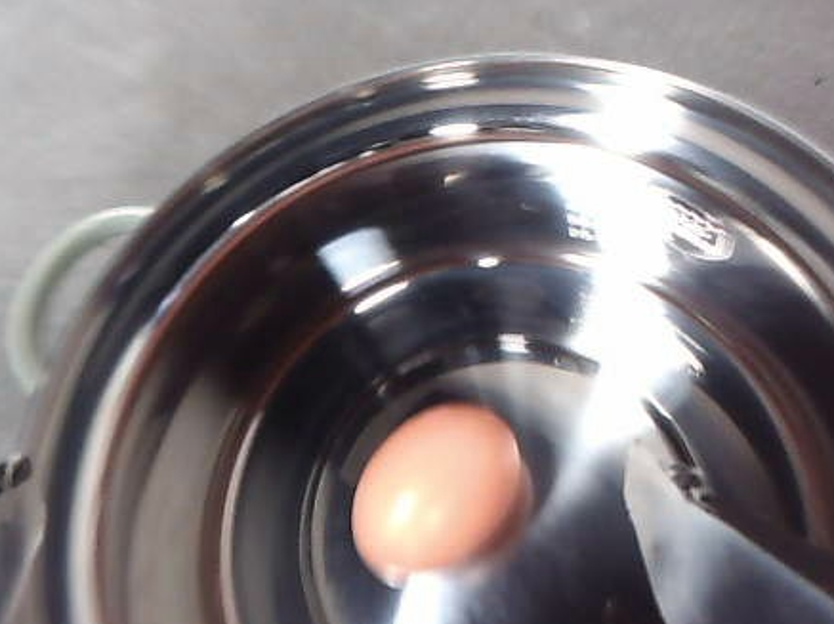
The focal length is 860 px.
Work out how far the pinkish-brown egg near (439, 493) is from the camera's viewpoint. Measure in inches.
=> About 10.0 in.
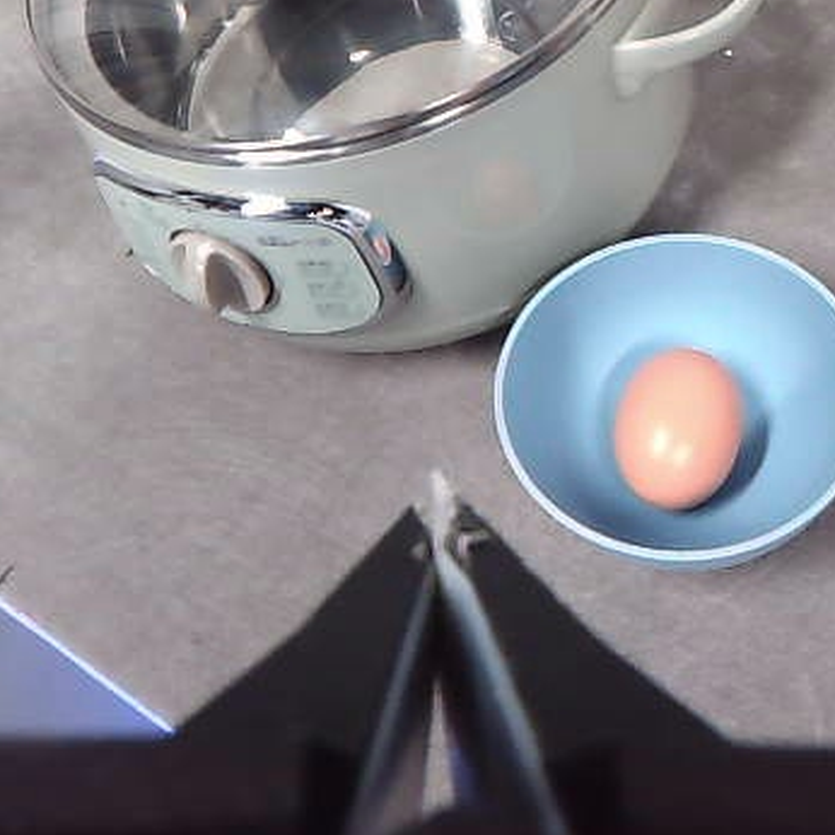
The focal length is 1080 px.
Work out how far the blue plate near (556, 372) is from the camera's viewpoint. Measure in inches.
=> About 15.5 in.
